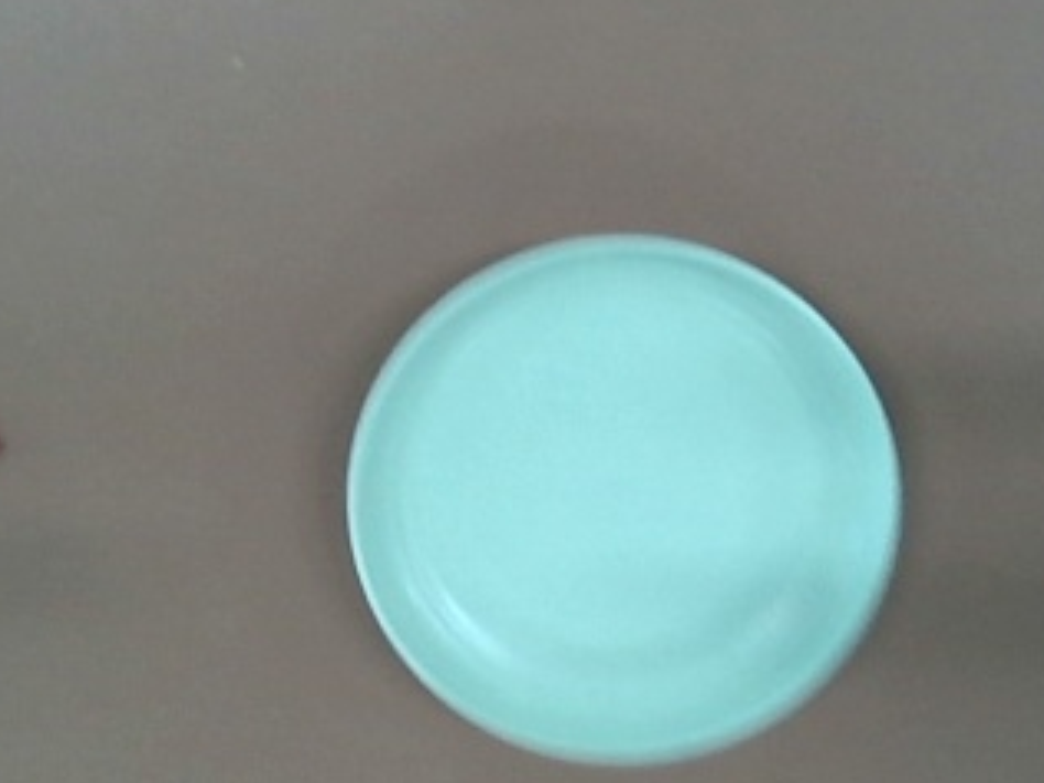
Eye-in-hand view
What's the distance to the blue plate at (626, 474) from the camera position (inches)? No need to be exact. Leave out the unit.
19
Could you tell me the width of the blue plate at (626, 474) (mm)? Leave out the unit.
198
